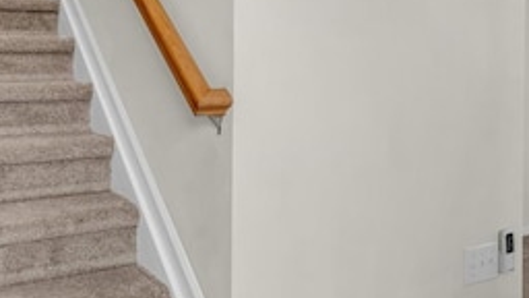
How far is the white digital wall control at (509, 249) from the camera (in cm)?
217.0
